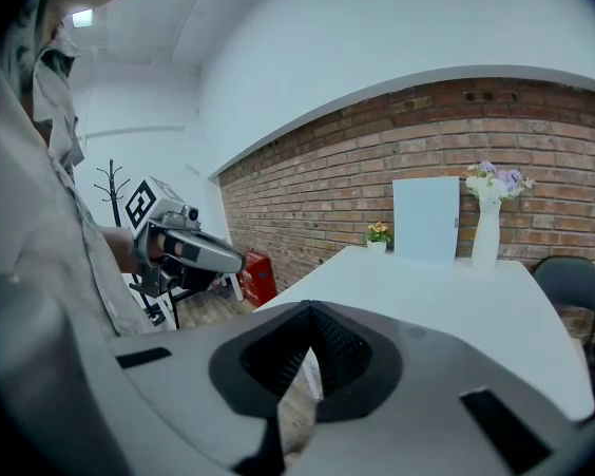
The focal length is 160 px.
more distant: pixel (x=232, y=214) or pixel (x=360, y=122):
Pixel (x=232, y=214)
pixel (x=338, y=195) camera range:
821 mm
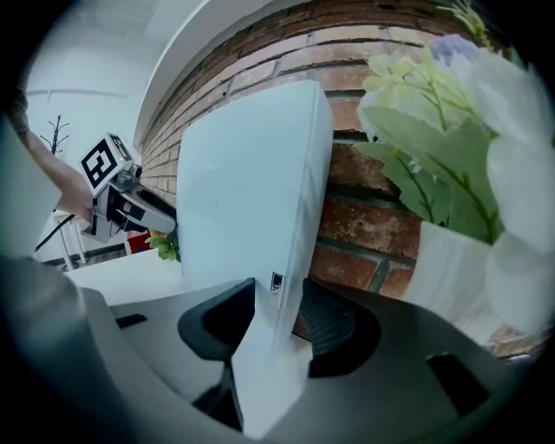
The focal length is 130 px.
more distant: pixel (x=171, y=153) or pixel (x=303, y=144):
Pixel (x=171, y=153)
pixel (x=278, y=135) camera range:
95 mm
